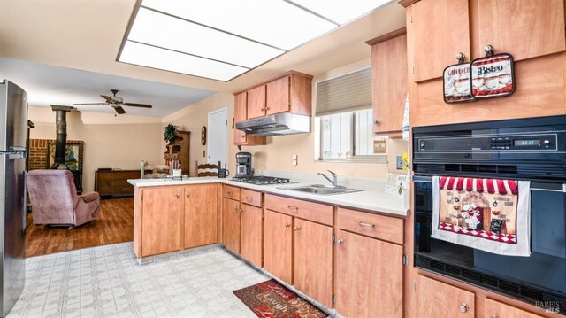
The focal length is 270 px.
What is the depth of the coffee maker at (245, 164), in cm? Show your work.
Opposite edges: (244, 151), (244, 177)
Actual size ≈ 35.6 cm
Size in the image = 177 - 151 = 26 px
Depth = focal length × actual size / size in the image = 270 × 35.6 / 26 = 369.7 cm
